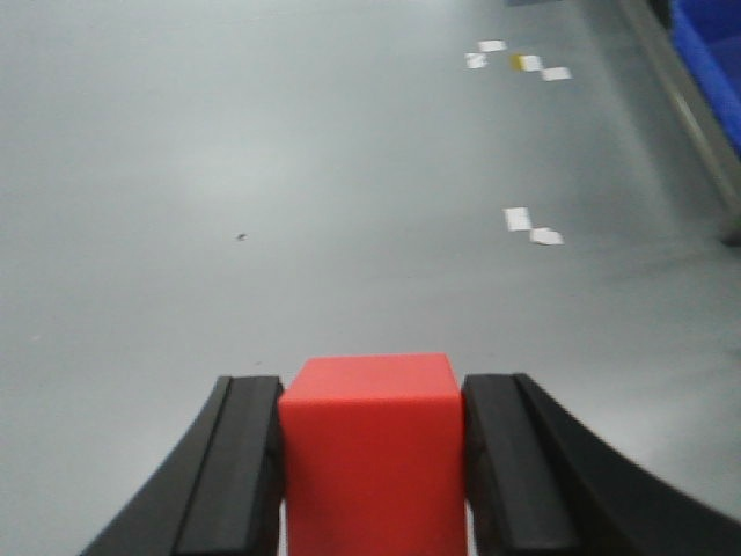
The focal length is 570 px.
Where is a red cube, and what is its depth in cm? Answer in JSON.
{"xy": [372, 425], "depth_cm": 9.7}
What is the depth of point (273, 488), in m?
0.09
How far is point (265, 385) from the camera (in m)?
0.11
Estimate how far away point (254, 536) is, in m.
0.07
